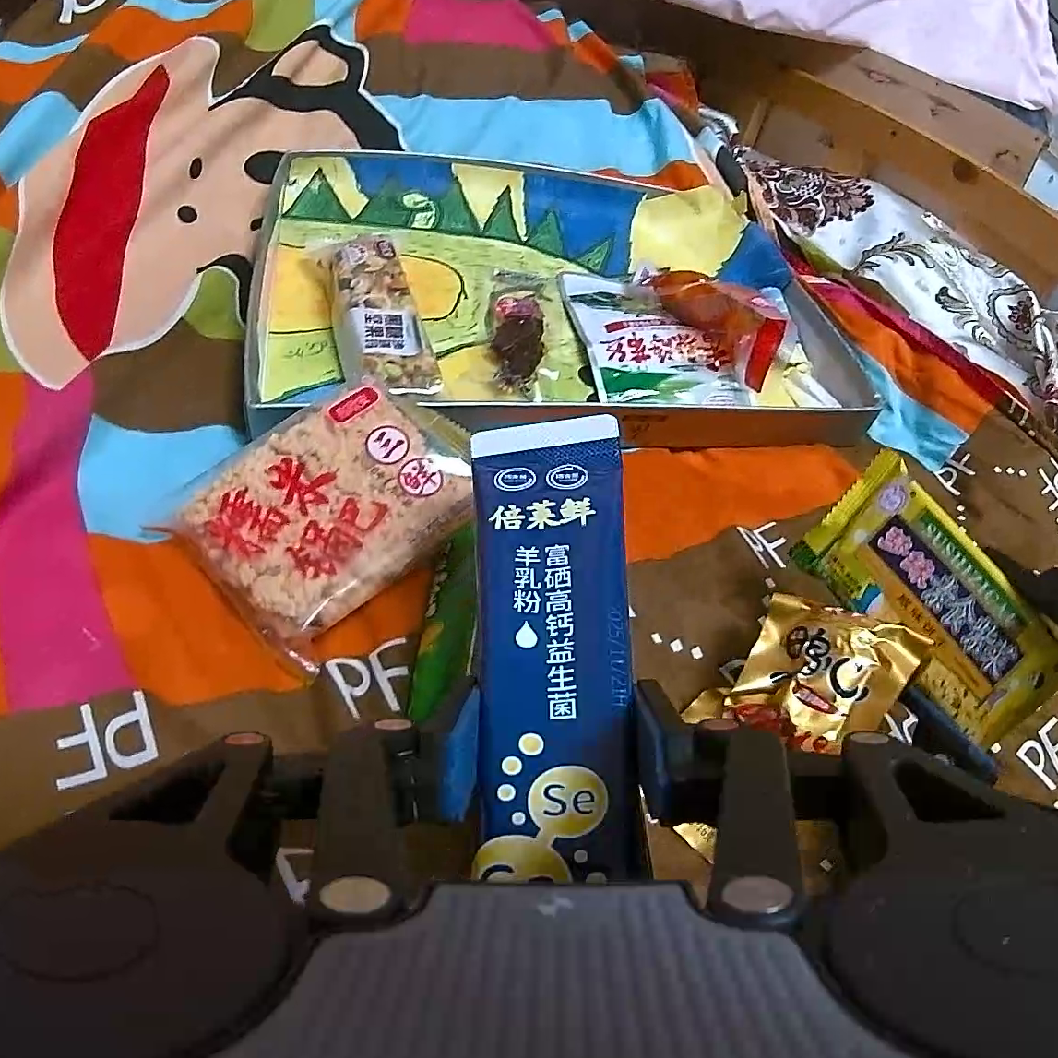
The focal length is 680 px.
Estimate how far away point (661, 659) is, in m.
0.253
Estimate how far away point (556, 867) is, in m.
0.124
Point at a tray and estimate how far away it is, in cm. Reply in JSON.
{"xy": [738, 431], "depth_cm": 35.2}
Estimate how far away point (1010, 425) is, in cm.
37.9
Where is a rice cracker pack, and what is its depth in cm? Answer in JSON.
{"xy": [318, 518], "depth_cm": 22.3}
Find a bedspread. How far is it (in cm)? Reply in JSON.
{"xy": [46, 408], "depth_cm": 20.4}
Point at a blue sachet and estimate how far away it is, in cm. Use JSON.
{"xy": [553, 620], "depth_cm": 13.6}
